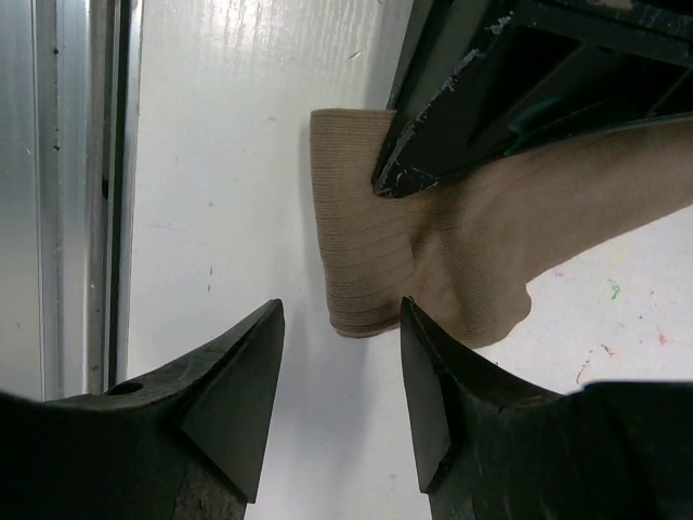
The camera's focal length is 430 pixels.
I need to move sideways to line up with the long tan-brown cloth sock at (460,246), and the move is 4.8 cm to the right.
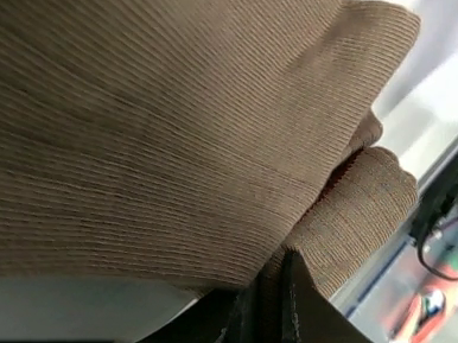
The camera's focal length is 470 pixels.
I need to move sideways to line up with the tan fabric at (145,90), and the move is 1.9 cm to the left.
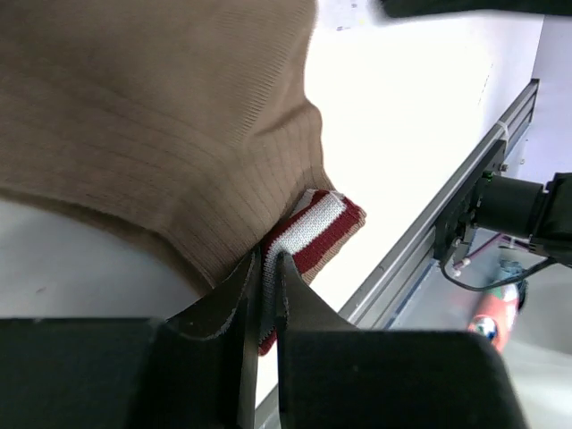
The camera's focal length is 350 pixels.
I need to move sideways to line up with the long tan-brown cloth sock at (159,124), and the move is 3.1 cm to the left.
